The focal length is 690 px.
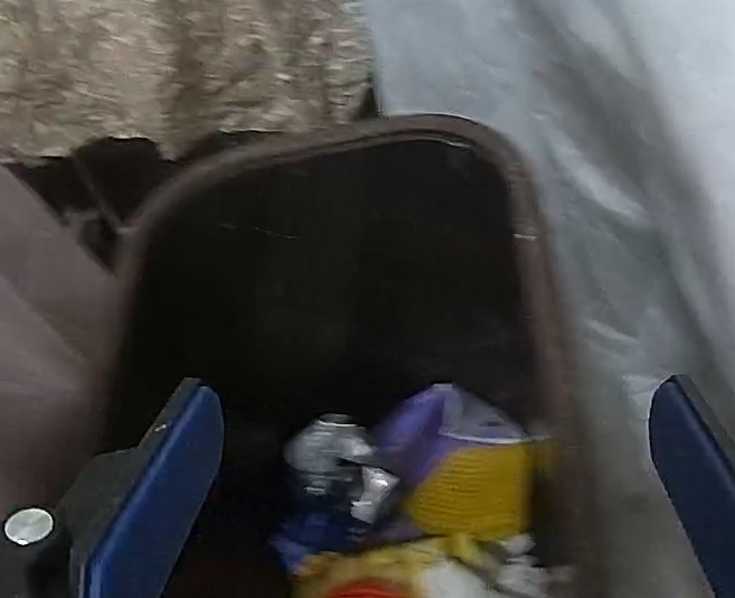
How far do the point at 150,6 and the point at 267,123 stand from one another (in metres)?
0.249

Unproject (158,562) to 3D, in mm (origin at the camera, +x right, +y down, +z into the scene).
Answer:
(-29, 37, 88)

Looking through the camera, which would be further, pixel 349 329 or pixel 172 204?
pixel 349 329

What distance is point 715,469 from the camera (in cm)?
8.8

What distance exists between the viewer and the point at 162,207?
35.5 centimetres

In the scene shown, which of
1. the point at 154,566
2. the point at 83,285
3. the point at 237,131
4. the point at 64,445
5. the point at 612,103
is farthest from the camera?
the point at 237,131

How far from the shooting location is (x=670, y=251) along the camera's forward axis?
0.256 metres

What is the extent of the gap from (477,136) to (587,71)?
0.260 ft

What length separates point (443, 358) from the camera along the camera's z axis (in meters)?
0.489

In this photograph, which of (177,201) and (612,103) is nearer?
(612,103)

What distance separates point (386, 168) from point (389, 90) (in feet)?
0.698

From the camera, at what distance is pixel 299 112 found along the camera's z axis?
0.906 m

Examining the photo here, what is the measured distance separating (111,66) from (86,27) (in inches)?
2.29

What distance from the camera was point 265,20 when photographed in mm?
794

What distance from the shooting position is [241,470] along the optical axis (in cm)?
43.4

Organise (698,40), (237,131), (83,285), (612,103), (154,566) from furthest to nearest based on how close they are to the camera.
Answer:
(237,131), (83,285), (612,103), (698,40), (154,566)

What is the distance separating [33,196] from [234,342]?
174 mm

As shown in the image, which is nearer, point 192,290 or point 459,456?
point 192,290

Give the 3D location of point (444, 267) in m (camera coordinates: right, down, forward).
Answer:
(0.046, -0.019, 0.408)

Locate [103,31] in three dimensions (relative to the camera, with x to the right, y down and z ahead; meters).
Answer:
(-0.318, -0.301, 0.726)

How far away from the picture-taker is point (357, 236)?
400 mm

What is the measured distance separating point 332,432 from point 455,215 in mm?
208

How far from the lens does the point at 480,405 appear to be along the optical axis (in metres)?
0.516
